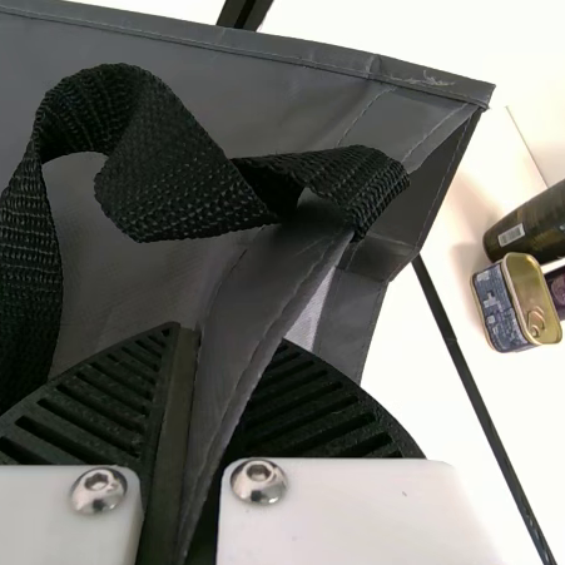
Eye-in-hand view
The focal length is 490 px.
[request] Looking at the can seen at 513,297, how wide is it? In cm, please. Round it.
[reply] 7 centimetres
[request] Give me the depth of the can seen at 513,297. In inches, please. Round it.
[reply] 19 inches
